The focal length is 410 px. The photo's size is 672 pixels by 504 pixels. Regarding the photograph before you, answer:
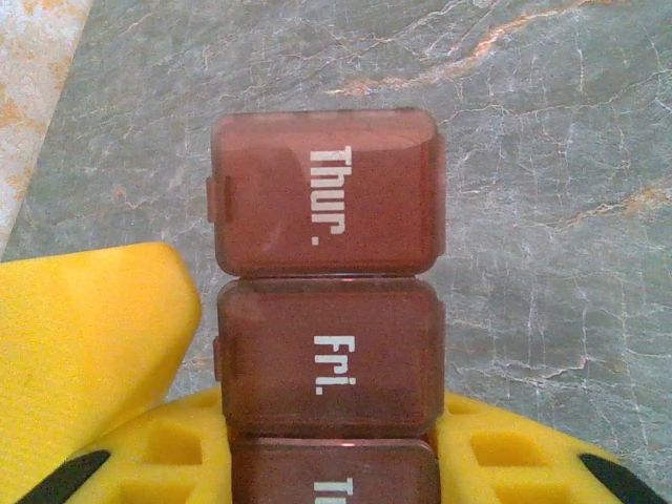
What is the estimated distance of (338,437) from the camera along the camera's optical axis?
2.84 inches

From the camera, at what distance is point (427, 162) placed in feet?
0.22

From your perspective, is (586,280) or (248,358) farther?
(586,280)

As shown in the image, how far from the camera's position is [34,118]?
0.48m

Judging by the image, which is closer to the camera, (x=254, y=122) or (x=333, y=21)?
(x=254, y=122)

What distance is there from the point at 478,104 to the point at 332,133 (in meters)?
0.17

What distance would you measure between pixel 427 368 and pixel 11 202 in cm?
59.6

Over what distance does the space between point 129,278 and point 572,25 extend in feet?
0.75

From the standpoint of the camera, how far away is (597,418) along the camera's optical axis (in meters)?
0.17

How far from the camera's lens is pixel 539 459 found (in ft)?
0.21

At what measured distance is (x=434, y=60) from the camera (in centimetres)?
23.3

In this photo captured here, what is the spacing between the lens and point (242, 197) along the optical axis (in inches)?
2.75

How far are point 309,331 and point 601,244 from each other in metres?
0.16

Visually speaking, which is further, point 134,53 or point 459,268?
point 134,53

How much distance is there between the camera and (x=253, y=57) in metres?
0.31

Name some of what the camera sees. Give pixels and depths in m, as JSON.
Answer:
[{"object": "table", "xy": [546, 158], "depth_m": 0.195}, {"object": "container strip", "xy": [328, 273], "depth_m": 0.070}]

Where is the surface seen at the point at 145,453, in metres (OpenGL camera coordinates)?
(-0.030, -0.032, -0.064)

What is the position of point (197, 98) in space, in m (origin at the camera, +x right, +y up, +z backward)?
(-0.115, 0.122, -0.331)
